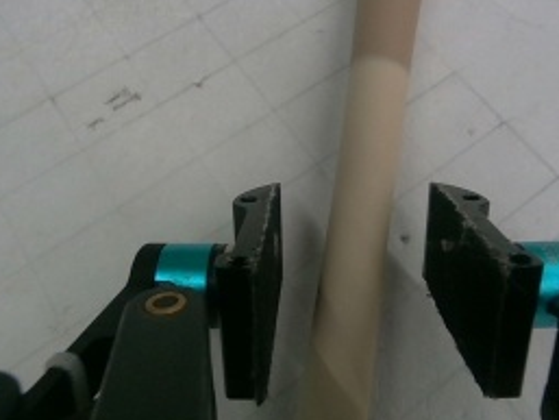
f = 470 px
The image puts point 281,416 at a depth of 100 millimeters.
The depth of point 231,347 is 71 millimeters.
The distance from the camera to point 116,194 is 119 millimeters.
From the lens, point 129,410 is about 49 millimeters away.
As far as I can tell, point 377,7 is 123 millimeters from the camera.
From the lens, point 468,162 is about 117 millimeters away.
